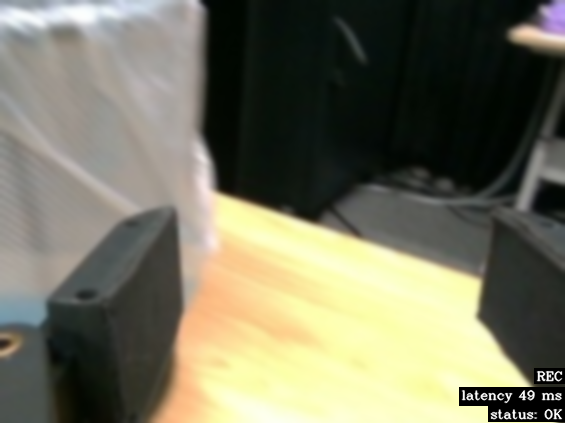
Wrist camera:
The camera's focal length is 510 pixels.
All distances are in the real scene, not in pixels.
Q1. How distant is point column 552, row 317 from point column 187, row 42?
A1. 21.1 centimetres.

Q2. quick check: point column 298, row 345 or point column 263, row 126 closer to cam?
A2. Point column 298, row 345.

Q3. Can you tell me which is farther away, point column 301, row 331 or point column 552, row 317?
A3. Point column 301, row 331.

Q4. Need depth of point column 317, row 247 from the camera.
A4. 55.0 centimetres.

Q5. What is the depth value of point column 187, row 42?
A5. 24.4 centimetres.

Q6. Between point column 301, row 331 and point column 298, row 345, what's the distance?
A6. 1.7 centimetres.

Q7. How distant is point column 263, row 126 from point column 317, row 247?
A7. 107.2 centimetres.

